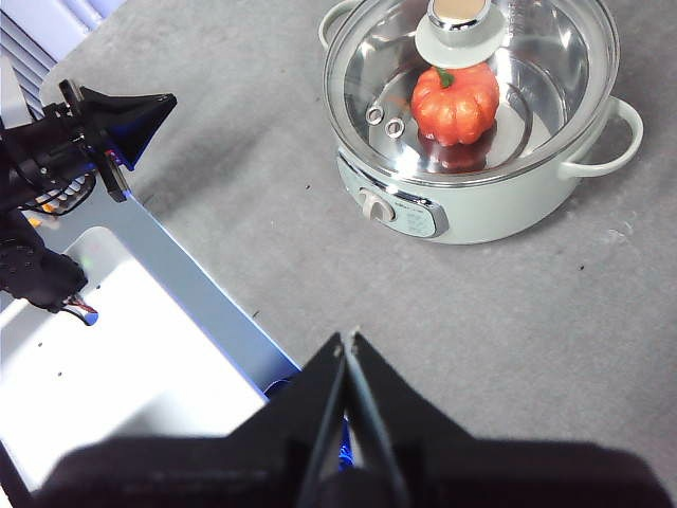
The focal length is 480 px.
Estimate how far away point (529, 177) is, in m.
0.36
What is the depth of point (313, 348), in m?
0.48
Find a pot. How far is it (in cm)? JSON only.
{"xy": [496, 201], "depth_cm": 38.2}
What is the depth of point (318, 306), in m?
0.50
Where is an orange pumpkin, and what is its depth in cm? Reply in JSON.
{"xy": [456, 102], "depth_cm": 42.5}
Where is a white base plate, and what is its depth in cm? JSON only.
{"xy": [116, 349], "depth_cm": 53.6}
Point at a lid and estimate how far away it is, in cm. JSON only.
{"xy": [475, 91], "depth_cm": 42.2}
